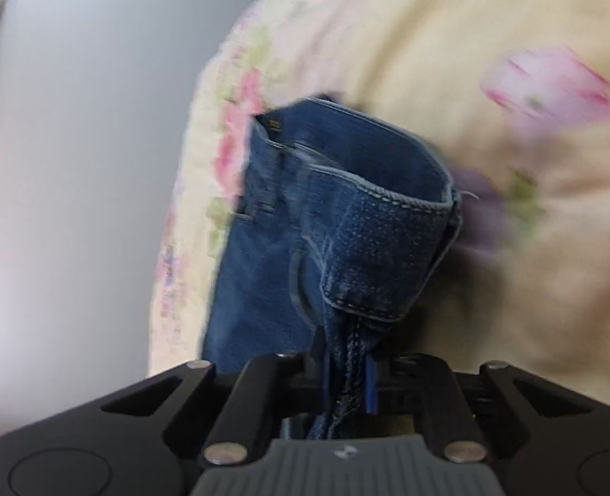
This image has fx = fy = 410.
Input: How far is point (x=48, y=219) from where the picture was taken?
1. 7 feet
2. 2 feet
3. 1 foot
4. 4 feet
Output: 1.
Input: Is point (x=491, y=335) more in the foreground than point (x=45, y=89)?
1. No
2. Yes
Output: 2.
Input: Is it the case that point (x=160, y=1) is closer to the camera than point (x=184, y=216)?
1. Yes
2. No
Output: 2.
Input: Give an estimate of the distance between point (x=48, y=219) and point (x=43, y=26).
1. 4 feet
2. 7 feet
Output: 1.
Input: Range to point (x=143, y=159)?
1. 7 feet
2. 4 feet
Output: 1.
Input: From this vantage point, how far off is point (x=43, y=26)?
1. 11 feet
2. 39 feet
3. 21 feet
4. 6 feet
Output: 4.
